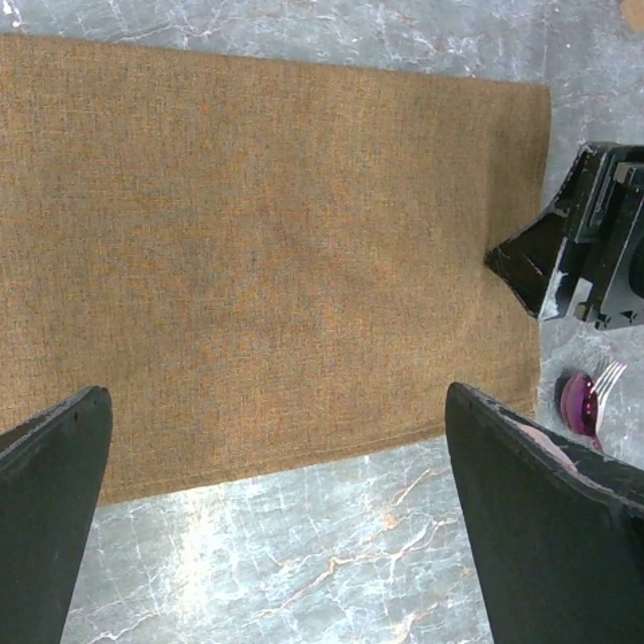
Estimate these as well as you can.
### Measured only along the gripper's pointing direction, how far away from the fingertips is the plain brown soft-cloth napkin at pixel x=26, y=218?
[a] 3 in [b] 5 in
[b]

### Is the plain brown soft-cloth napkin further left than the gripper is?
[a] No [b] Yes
[b]

